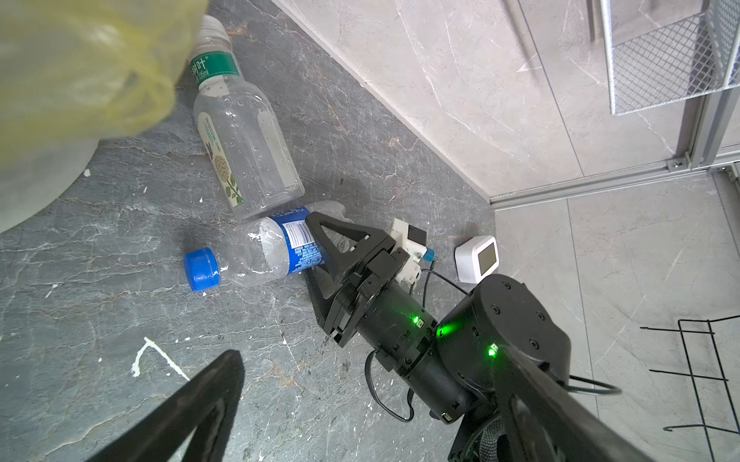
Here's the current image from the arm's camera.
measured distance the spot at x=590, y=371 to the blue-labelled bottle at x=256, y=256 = 78.5 centimetres
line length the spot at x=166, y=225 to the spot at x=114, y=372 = 10.4 centimetres
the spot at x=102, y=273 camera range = 18.7 centimetres
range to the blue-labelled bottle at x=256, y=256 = 22.6 centimetres
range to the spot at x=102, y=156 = 19.6 centimetres
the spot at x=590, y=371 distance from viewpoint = 60.6 centimetres
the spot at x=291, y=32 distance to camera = 34.0 centimetres
